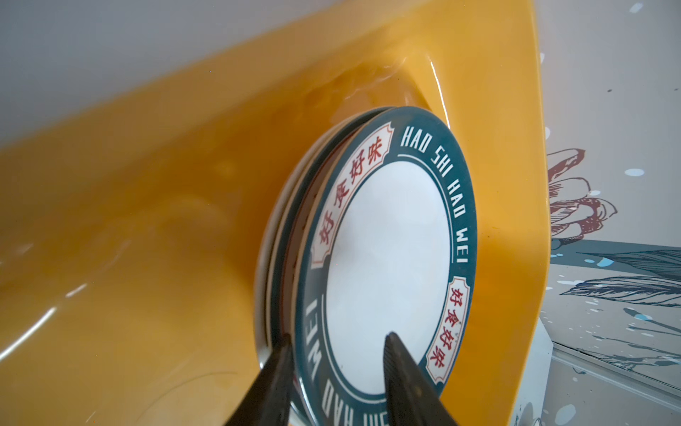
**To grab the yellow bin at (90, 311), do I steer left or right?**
left

